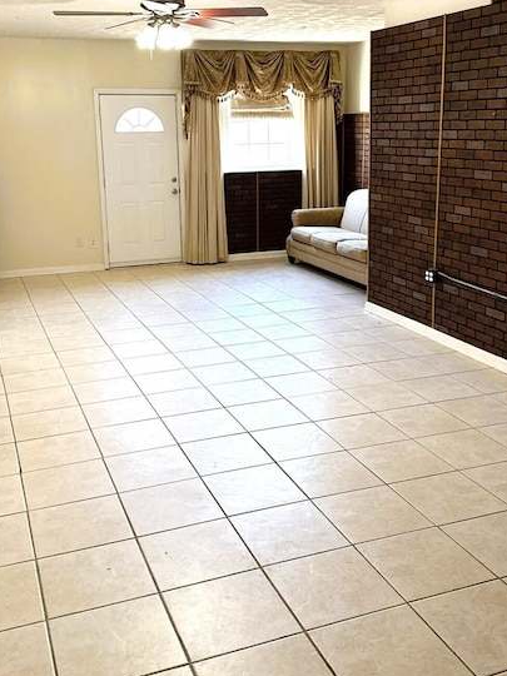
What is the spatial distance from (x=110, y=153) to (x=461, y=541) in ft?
19.7

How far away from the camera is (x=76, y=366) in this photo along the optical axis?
4.55 m

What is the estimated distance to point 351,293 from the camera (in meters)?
6.49

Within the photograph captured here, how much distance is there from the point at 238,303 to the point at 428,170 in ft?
6.88

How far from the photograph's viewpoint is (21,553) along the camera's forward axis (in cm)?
258

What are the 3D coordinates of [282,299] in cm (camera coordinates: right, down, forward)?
(26, -35, 628)

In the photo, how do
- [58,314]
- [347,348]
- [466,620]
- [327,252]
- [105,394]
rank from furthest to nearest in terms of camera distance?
[327,252], [58,314], [347,348], [105,394], [466,620]

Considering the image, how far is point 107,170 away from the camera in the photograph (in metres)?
7.44

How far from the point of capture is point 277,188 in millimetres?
8112

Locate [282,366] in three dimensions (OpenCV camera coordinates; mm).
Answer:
(183, 171, 4477)

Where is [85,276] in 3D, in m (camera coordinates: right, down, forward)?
(-1.78, -0.67, 7.40)

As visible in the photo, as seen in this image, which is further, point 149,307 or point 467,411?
point 149,307

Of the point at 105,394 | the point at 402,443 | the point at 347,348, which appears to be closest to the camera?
the point at 402,443

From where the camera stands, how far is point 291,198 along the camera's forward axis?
8200mm

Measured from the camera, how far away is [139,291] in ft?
22.0

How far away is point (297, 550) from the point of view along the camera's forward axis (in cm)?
257

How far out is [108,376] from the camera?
4357 mm

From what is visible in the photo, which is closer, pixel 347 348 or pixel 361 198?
pixel 347 348

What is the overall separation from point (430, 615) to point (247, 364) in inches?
96.6

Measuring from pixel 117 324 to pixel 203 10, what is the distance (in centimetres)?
245

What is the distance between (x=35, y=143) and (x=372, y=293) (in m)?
3.87

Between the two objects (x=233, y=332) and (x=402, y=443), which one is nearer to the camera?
(x=402, y=443)

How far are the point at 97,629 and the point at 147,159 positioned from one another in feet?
20.1
